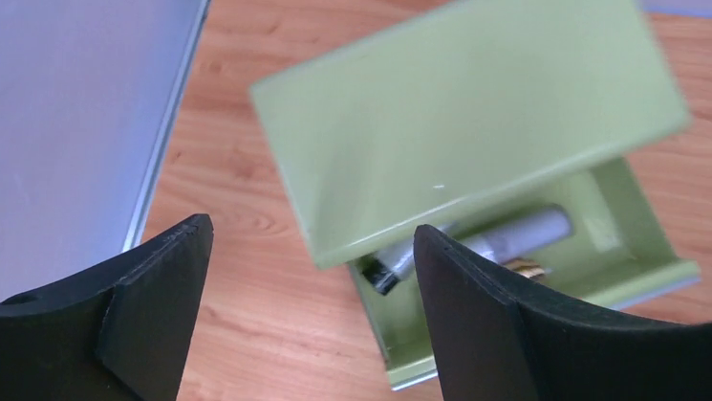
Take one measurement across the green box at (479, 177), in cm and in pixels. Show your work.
Real size: about 27.3 cm
Opposite edges: (307, 244), (682, 99)
Size in pixels = sqrt((682 - 307)^2 + (244 - 99)^2) = 402 px
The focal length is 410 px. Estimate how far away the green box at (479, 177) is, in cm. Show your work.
Distance from the camera = focal length * real size / size in pixels = 410 * 27.3 / 402 = 27.8 cm
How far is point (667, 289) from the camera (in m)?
0.30
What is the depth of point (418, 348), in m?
0.34
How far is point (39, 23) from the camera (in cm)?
35.5
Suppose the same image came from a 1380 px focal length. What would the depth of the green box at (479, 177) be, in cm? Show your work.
Distance from the camera = focal length * real size / size in pixels = 1380 * 27.3 / 402 = 93.7 cm
